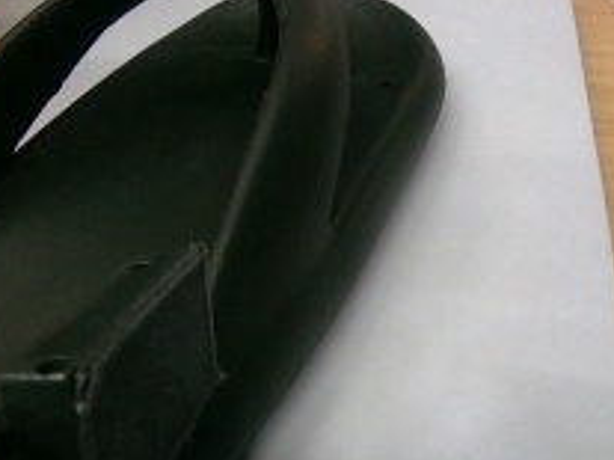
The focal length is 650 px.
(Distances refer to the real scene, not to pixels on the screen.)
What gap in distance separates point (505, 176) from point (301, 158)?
94 mm

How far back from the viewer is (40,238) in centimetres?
17.4

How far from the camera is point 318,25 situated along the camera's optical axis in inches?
7.02

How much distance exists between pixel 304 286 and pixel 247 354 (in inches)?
0.84

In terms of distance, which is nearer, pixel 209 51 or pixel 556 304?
pixel 556 304

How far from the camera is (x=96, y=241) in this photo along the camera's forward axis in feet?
0.564

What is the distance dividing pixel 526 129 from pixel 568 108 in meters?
0.026

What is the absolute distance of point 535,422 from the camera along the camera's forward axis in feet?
0.461

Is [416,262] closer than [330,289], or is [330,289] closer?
[330,289]

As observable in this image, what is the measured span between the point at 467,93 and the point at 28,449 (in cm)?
23.1

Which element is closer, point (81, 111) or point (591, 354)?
point (591, 354)

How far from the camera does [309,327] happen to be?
5.73 inches

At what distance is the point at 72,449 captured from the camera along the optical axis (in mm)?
63

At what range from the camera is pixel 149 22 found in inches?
13.00

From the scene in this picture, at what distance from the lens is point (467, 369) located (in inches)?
6.05

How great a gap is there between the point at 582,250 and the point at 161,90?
14.9cm

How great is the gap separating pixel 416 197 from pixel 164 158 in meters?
0.079

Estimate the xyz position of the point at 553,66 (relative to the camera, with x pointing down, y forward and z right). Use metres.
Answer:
(-0.073, 0.278, 0.110)

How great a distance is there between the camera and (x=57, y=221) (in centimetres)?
17.9

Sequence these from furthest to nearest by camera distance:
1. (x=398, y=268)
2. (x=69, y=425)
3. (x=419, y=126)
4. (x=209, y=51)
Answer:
(x=209, y=51) → (x=419, y=126) → (x=398, y=268) → (x=69, y=425)

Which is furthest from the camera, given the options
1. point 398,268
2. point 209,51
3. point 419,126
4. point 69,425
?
point 209,51

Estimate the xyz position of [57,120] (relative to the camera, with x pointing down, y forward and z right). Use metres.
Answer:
(-0.035, 0.218, -0.078)

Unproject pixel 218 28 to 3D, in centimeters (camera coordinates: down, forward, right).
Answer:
(-8.1, 26.8, -3.4)
